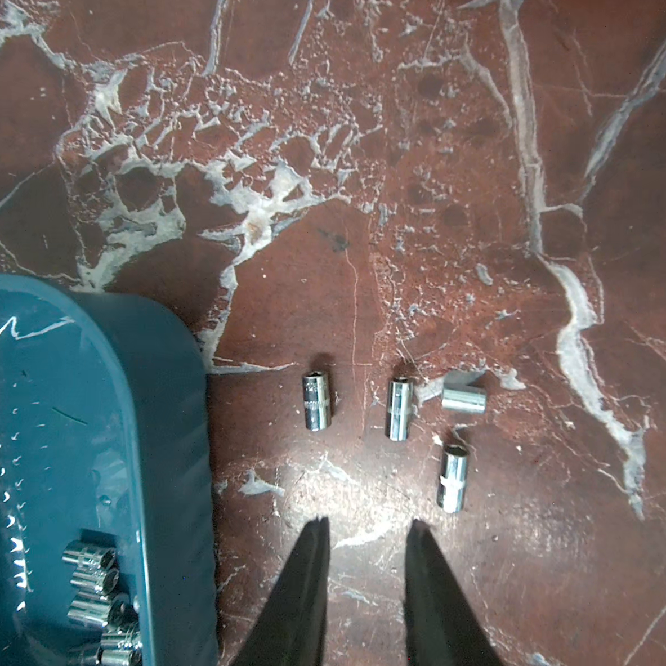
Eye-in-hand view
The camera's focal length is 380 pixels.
**Question:** How far do I shift left or right to line up with the box located at x=171, y=401?
[A] 3.2 inches to the right [B] 3.2 inches to the left
**Answer:** B

**Question:** Report the depth value at the box located at x=171, y=401.
[A] 16.9 inches [B] 6.2 inches [C] 10.2 inches
**Answer:** B

